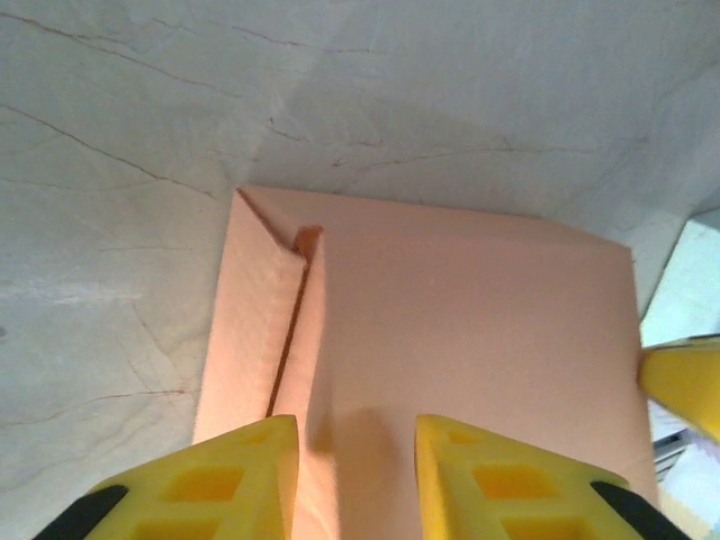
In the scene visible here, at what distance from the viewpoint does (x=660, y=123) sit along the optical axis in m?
0.216

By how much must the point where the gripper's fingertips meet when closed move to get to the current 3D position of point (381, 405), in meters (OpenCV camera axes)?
(0.005, -0.006, 0.002)

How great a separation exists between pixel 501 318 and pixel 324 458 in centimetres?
6.0

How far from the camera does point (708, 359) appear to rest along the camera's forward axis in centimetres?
14.3

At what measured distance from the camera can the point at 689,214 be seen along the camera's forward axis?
282 millimetres

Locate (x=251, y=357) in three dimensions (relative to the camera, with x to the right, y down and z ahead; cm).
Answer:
(-2.5, 2.1, 10.9)

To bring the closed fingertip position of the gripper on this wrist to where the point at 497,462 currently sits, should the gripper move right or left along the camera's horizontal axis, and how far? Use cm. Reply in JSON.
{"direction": "right", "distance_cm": 2.2}

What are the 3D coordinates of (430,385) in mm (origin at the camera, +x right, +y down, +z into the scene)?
(18, 26, 102)

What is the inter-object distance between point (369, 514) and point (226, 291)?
0.069m

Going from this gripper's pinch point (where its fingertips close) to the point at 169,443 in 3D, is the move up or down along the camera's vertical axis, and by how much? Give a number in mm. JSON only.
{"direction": "down", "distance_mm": 25}

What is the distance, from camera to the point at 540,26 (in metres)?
0.151

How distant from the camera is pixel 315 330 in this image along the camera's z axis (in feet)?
0.304

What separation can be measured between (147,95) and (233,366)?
0.234ft

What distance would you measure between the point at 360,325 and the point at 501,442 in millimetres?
35

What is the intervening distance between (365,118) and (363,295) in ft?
0.209

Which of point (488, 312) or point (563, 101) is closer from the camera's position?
point (488, 312)

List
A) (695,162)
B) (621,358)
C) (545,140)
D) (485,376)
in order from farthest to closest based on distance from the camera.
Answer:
(695,162) → (545,140) → (621,358) → (485,376)

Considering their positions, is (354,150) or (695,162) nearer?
(354,150)

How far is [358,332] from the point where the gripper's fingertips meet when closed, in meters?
0.022

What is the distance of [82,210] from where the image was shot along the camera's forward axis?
10.6 centimetres

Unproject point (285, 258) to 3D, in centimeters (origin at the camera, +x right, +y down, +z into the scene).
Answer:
(-1.4, -0.3, 9.4)

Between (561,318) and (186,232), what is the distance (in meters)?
0.115

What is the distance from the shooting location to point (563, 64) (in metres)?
0.164

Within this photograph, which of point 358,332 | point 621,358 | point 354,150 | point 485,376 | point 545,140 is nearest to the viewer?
point 358,332

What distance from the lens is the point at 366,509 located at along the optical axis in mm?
90

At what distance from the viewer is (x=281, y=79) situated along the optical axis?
0.379 ft

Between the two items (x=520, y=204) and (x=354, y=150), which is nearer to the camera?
(x=354, y=150)
